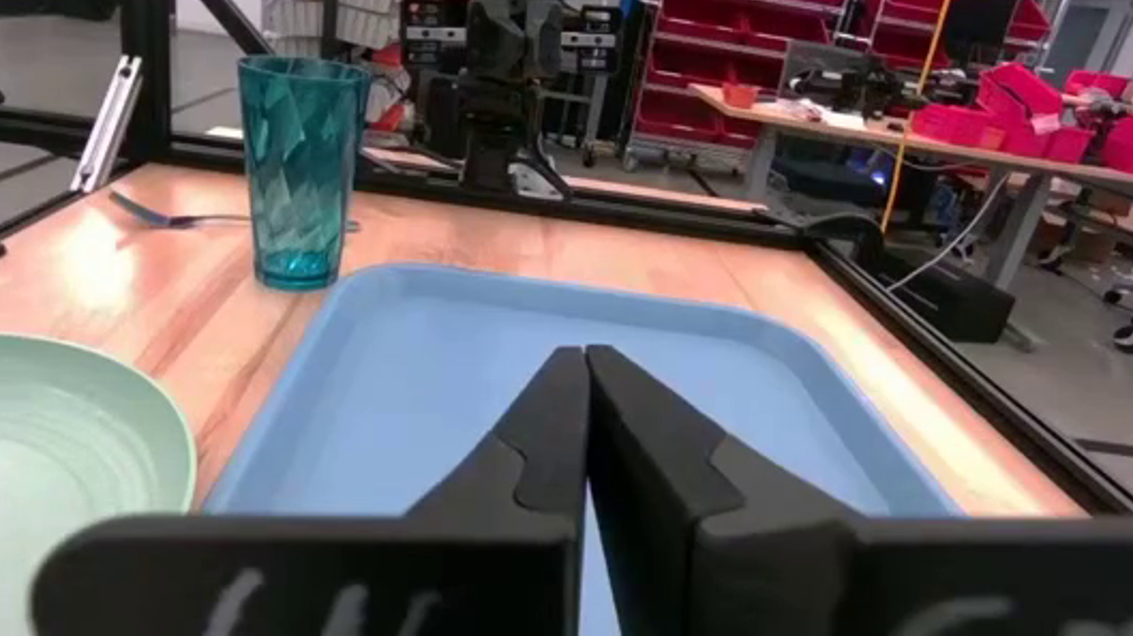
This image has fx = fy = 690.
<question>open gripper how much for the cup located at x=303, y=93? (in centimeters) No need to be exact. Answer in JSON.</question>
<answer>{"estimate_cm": 7}</answer>
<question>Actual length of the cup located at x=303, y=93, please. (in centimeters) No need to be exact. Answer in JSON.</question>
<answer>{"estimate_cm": 16}</answer>
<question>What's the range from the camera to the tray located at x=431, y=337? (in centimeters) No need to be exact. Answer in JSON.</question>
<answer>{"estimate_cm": 46}</answer>
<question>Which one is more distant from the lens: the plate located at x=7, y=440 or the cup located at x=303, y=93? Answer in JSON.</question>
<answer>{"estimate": "cup"}</answer>
